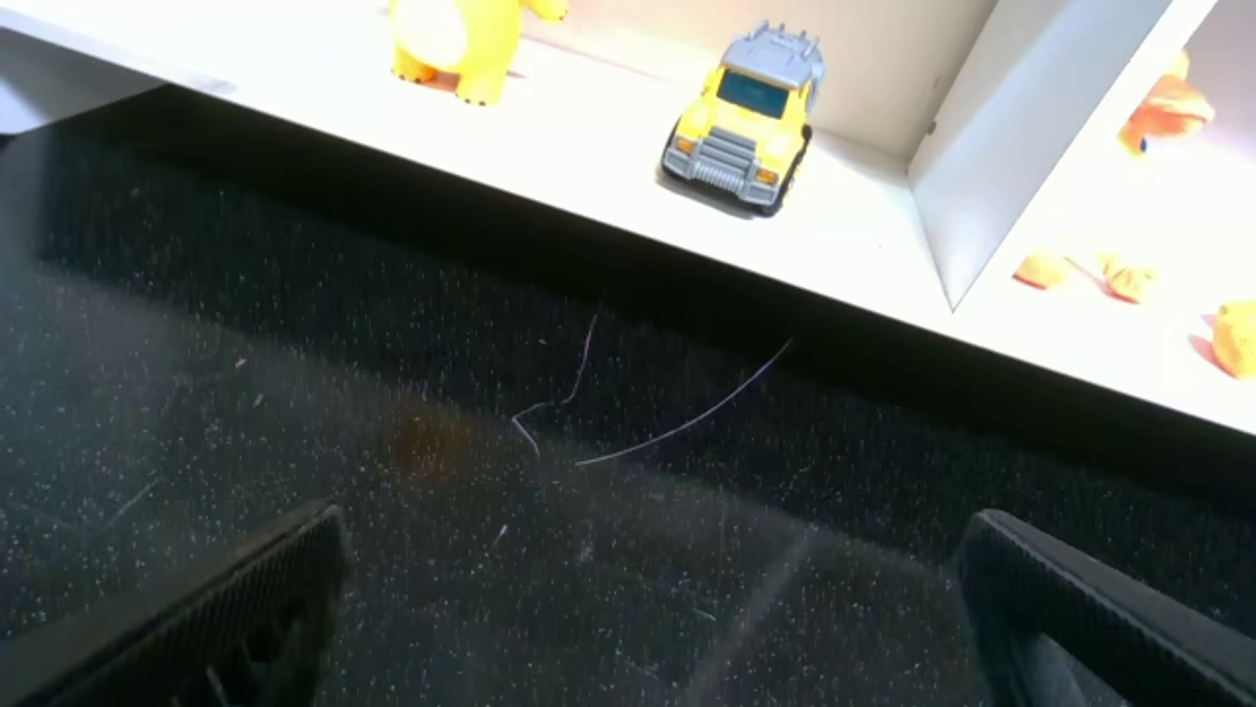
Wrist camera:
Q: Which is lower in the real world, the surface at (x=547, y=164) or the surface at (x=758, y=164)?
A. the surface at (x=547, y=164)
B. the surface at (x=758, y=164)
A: A.
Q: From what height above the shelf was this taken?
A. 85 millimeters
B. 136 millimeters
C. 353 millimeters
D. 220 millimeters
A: B.
